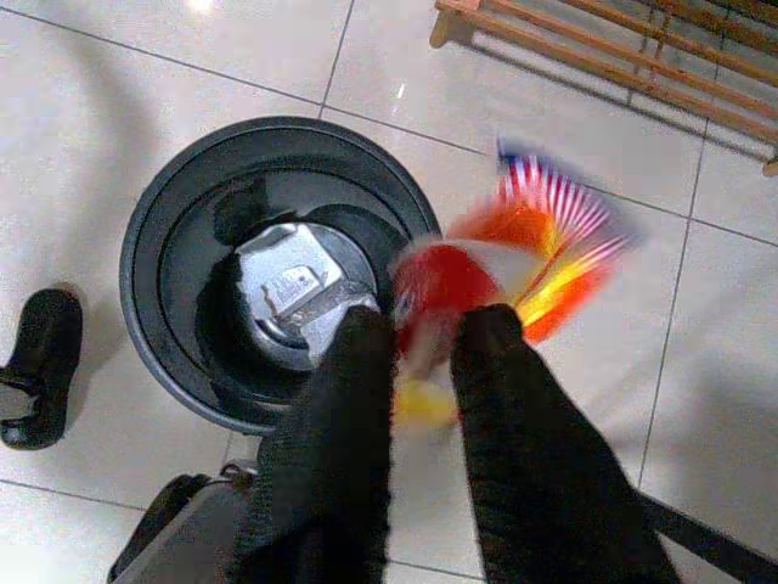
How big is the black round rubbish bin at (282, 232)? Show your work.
Physical size: about 24.0 cm
Edge pixels: (149, 368), (372, 142)
Size in the image = sqrt((372 - 149)^2 + (368 - 142)^2) = 317 px
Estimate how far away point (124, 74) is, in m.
0.61
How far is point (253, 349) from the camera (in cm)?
57.3
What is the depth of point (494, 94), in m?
0.66
